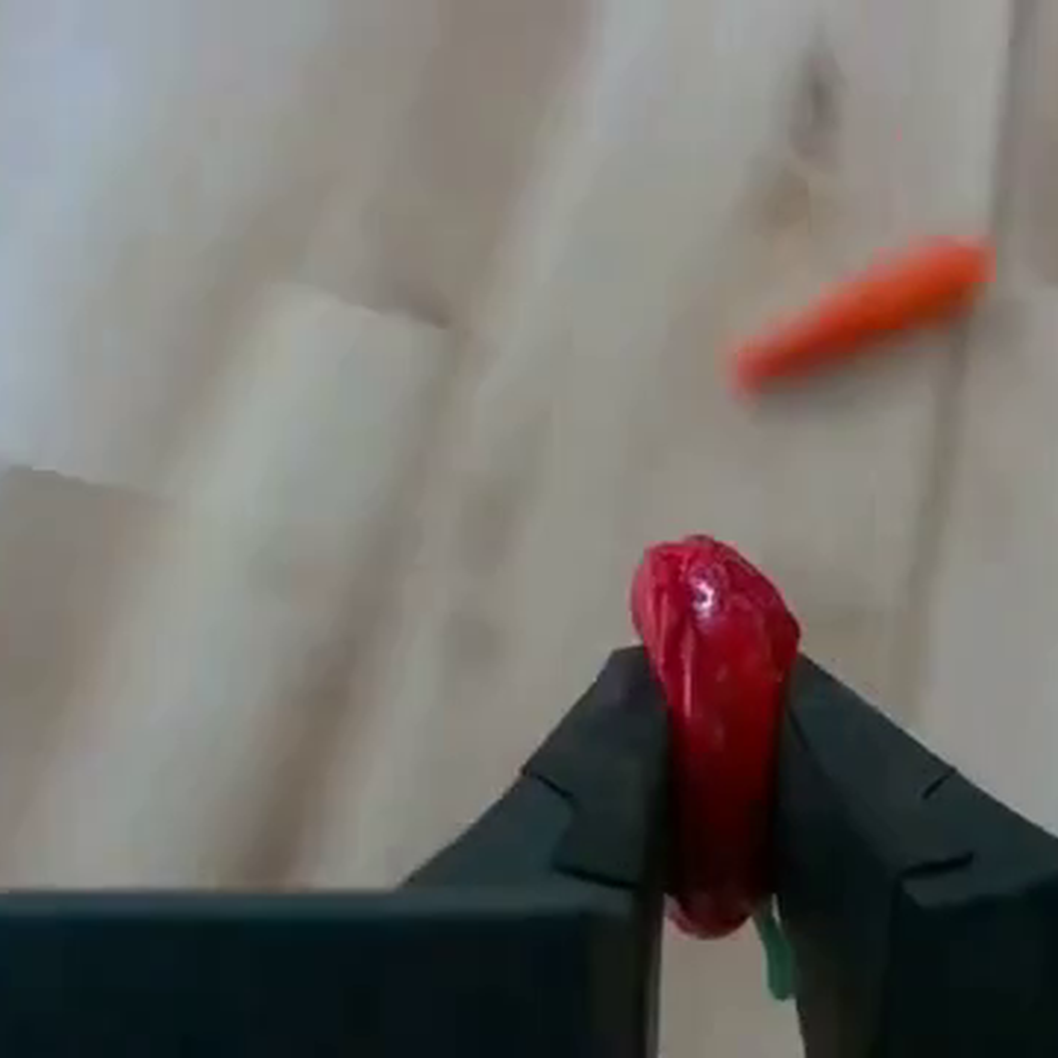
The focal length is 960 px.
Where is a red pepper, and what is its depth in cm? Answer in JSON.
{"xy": [715, 621], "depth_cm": 9.3}
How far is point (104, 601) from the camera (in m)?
0.17
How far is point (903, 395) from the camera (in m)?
0.19
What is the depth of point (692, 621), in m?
0.09
